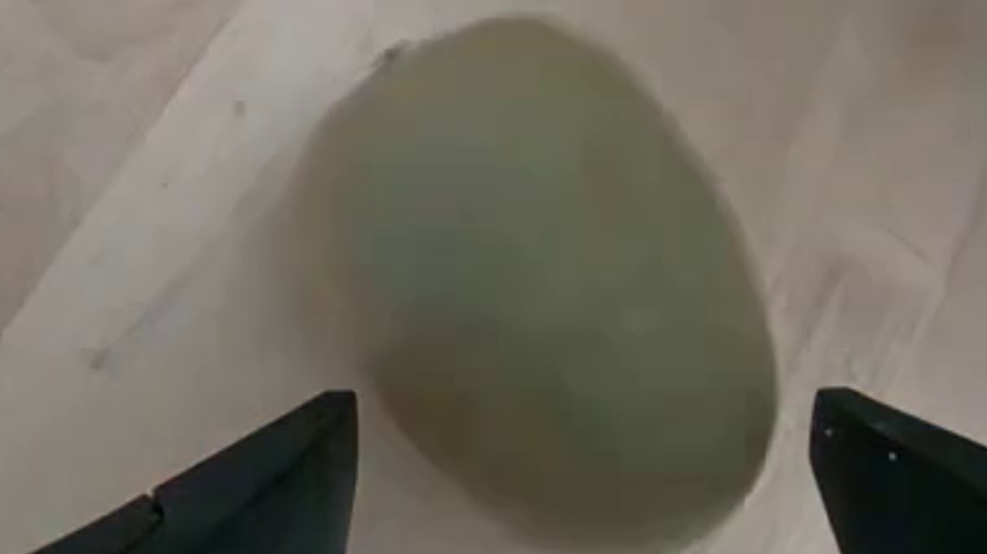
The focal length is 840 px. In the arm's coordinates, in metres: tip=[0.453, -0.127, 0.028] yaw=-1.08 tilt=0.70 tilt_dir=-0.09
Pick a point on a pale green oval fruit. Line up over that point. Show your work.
Pale green oval fruit: pixel (534, 253)
Where the gripper would land: (507, 425)
Offset right in the picture: about 0.003 m
Offset up in the picture: about 0.028 m
Picture right, in the arm's axes = (cos(yaw), sin(yaw)) = (cos(-1.08), sin(-1.08)) = (0.471, -0.882)
Picture up, in the arm's axes = (-sin(yaw), cos(yaw)) = (0.882, 0.471)
Move = offset right * picture right + offset up * picture up = 0.003 * (0.471, -0.882) + 0.028 * (0.882, 0.471) = (0.026, 0.011) m
New position = tip + move = (0.453, -0.127) + (0.026, 0.011) = (0.479, -0.116) m
Distance to move = sqrt(0.026^2 + 0.011^2) = 0.028 m
Lined up before the move (within 0.02 m)? 0.028 >= 0.02, so no
